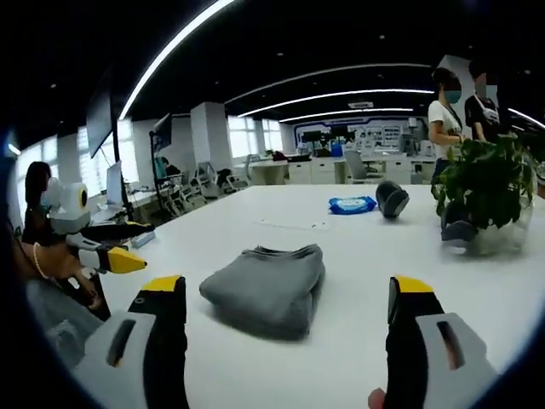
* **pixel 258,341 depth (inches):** 7.9
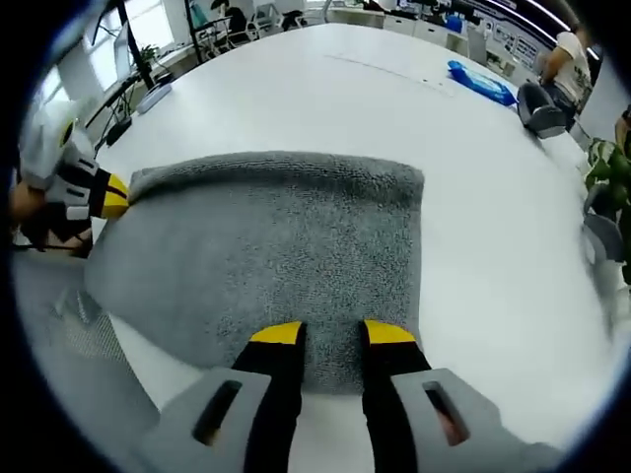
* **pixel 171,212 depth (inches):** 5.6
